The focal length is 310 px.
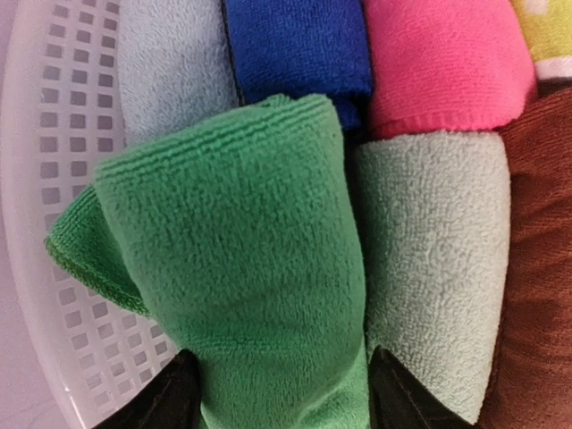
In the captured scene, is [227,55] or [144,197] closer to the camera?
[144,197]

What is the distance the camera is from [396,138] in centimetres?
8.4

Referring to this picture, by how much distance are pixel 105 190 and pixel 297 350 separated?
0.207 ft

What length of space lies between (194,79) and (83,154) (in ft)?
0.200

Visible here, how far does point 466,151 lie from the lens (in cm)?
7.5

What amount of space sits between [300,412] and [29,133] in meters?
0.142

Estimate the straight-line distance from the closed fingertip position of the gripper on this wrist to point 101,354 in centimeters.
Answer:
8.8

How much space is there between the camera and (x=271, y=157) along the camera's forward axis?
65mm

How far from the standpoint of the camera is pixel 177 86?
0.100 m

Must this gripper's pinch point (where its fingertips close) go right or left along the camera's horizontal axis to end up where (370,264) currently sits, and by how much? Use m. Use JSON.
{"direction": "right", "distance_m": 0.028}

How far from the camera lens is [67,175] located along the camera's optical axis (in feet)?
0.348

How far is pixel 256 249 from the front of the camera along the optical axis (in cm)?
7.0

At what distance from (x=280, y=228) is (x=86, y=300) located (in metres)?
0.102

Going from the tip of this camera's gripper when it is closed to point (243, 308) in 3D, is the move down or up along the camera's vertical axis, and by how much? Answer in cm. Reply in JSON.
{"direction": "up", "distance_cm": 2.7}

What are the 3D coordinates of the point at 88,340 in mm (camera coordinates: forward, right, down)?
(109, -88, 59)

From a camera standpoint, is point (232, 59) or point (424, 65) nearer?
point (424, 65)

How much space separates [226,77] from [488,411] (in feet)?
0.559

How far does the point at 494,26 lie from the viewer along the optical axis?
0.217ft

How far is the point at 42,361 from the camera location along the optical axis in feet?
0.294

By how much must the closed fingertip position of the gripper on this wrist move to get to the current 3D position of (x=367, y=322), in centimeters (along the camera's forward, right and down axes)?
(0.3, 2.8, -1.3)

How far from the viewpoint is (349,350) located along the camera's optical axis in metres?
0.080

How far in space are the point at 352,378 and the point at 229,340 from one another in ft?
0.143

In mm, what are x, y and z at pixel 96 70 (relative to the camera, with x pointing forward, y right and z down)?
(114, -87, -65)

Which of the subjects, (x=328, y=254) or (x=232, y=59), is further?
(x=232, y=59)

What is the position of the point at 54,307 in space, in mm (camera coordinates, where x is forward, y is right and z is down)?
(98, -96, 41)
